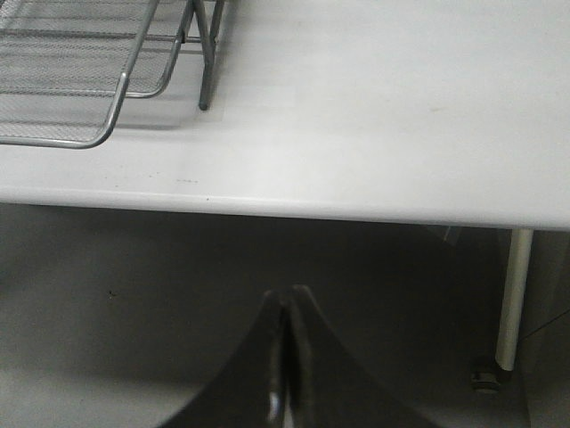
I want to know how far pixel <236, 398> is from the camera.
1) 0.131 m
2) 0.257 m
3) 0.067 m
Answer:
3) 0.067 m
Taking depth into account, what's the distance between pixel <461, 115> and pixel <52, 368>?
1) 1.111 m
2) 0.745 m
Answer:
1) 1.111 m
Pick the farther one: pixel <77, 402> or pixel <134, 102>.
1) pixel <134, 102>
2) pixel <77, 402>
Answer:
2) pixel <77, 402>
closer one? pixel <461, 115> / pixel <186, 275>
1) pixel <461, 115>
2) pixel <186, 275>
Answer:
1) pixel <461, 115>
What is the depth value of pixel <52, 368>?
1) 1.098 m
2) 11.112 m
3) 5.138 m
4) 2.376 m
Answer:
1) 1.098 m
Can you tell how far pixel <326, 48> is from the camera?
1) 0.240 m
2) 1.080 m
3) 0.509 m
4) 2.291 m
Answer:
3) 0.509 m
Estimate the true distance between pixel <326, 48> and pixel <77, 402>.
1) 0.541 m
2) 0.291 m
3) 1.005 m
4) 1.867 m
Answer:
3) 1.005 m
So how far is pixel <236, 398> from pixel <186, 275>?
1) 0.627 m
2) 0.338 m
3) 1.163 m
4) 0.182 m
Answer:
3) 1.163 m
